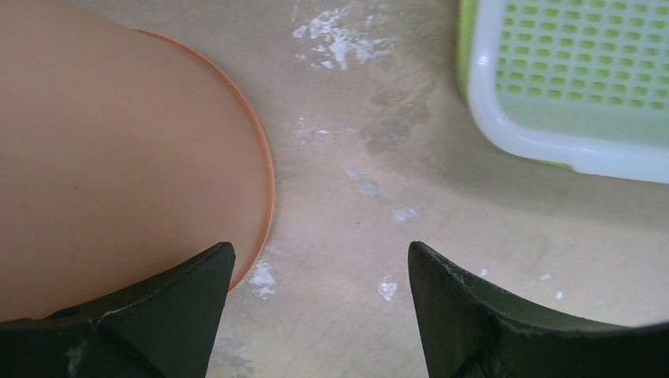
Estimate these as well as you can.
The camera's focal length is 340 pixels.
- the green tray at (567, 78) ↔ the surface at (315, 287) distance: 263 millimeters
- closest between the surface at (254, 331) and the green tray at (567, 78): the green tray at (567, 78)
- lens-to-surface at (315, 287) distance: 300 millimeters
